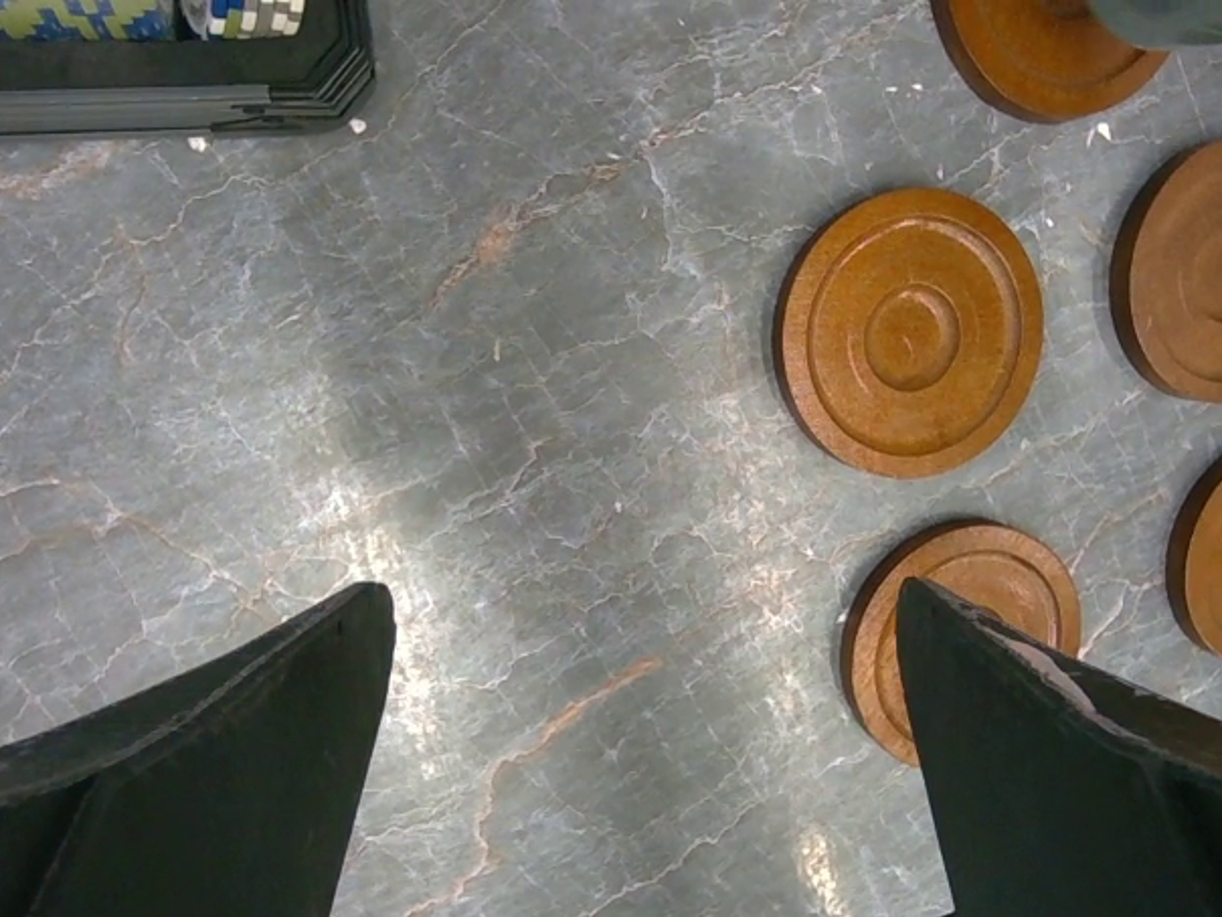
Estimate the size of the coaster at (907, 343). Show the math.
Actual size ≈ 10.7 cm
Edges: (908, 191), (908, 476)
Size in pixels = 476 - 191 = 285 px
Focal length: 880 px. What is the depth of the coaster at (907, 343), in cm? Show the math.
Distance from the camera = focal length · actual size / size in pixels = 880 · 10.7 / 285 = 33.0 cm
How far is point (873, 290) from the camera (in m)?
0.327
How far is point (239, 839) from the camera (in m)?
0.093
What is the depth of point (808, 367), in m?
0.326
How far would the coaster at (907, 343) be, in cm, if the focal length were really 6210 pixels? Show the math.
Distance from the camera = focal length · actual size / size in pixels = 6210 · 10.7 / 285 = 233.1 cm
